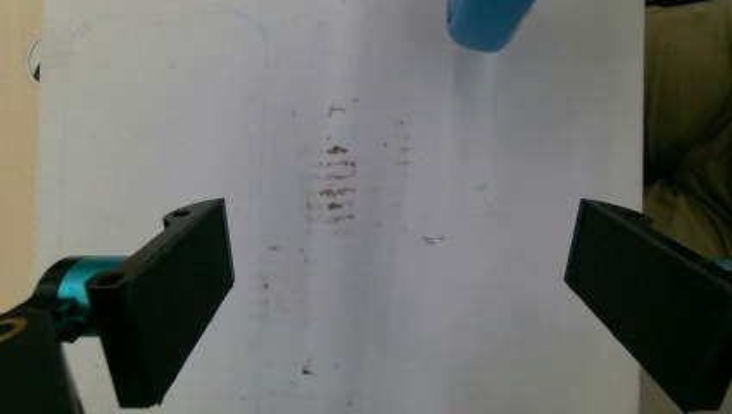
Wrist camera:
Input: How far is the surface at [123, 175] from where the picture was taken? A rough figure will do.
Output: 32 cm
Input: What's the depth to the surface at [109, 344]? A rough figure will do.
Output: 7 cm
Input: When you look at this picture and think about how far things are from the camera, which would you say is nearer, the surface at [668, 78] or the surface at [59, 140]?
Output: the surface at [59, 140]
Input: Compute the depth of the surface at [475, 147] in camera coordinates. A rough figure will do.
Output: 29 cm
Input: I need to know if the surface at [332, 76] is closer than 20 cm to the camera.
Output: nope
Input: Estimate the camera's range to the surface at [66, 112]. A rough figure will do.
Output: 32 cm
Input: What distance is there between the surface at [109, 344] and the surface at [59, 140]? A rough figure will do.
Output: 35 cm
